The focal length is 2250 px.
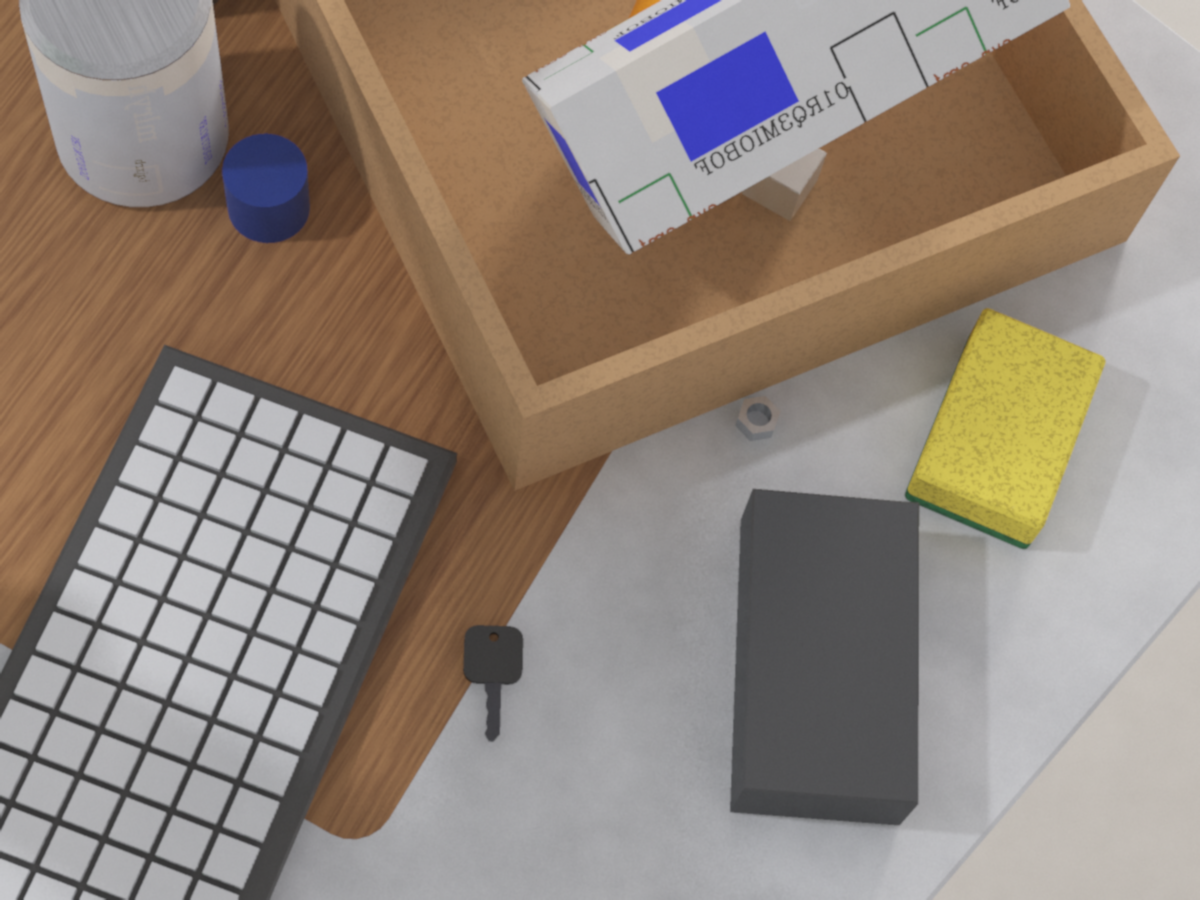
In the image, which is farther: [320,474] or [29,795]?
[320,474]

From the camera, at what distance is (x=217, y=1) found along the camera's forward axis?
1.011 m

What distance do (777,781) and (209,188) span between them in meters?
0.357

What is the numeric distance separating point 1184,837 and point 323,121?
1.146 metres

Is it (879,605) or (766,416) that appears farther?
(766,416)

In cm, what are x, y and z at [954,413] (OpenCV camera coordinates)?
(14.7, -1.5, 93.2)

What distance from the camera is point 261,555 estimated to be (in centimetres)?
89.3

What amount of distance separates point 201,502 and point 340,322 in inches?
4.14

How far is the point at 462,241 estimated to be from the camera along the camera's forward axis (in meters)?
0.890

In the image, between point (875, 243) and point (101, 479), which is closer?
point (101, 479)

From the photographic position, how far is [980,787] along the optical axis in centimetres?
89.9

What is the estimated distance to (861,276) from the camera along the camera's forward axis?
89.9 centimetres

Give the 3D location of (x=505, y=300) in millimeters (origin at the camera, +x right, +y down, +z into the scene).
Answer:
(-40, -64, 962)

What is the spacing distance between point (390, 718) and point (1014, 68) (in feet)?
1.339

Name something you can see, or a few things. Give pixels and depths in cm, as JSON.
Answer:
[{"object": "can", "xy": [131, 94], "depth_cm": 88.1}, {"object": "nut", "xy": [763, 408], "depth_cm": 95.1}]

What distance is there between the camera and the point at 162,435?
0.910 meters

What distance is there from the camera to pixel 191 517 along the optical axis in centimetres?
89.7

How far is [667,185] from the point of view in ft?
2.849
